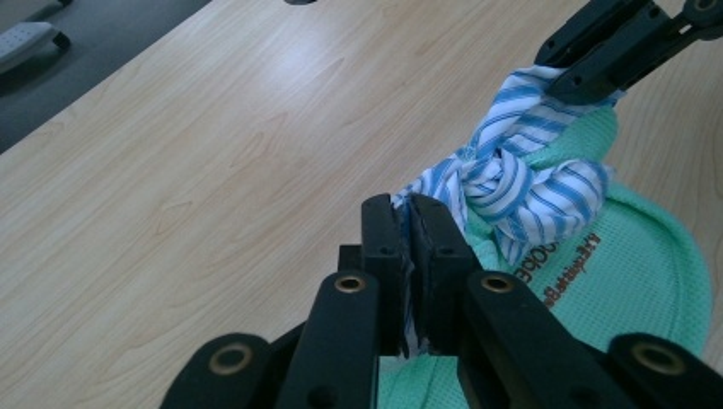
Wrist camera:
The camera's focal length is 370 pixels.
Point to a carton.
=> not in this picture
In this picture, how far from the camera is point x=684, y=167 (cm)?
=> 22.3
